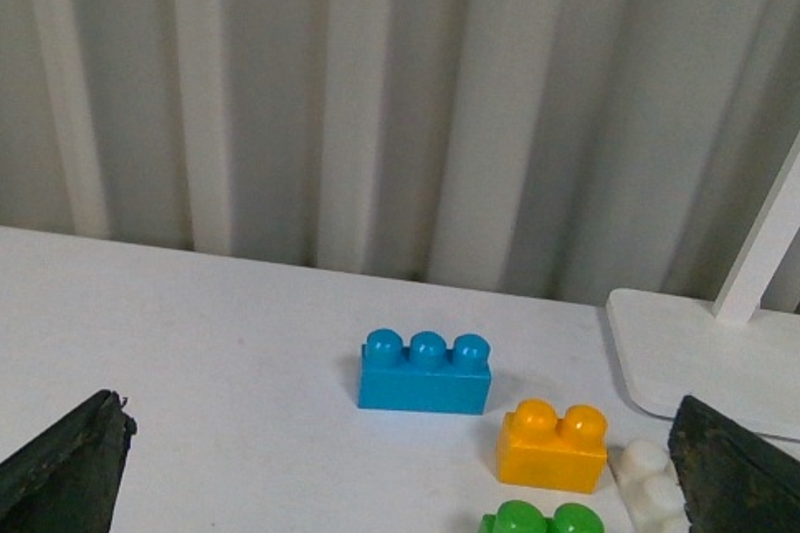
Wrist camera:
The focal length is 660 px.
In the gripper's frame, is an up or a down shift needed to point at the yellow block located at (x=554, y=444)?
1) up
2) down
2) down

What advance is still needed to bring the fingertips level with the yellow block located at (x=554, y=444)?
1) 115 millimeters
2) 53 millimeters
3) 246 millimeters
3) 246 millimeters

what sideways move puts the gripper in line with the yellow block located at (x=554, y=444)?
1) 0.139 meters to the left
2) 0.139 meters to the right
2) 0.139 meters to the right

